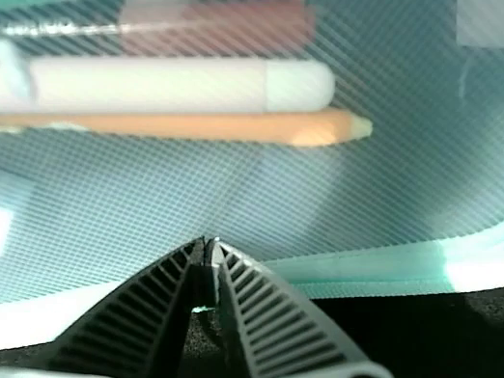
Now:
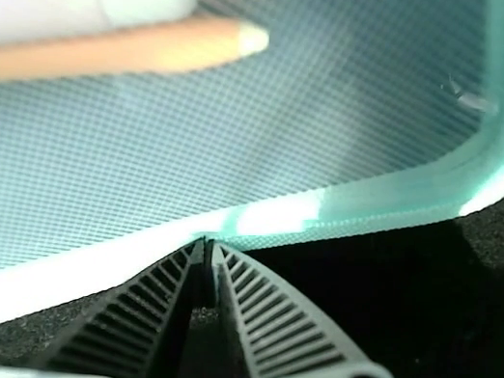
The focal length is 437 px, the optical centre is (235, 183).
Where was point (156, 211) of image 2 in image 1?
hidden
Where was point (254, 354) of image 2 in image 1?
on the gripper
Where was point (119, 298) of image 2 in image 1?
on the gripper
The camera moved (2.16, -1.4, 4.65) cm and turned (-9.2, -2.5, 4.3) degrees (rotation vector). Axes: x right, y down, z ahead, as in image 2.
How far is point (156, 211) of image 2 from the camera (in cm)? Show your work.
Match in image 1: hidden, so can't triangulate
Depth by eye ≈ 16.2 cm
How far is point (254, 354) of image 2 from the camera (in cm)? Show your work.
Match in image 1: it moves with the camera, so can't triangulate
Depth by eye ≈ 10.2 cm
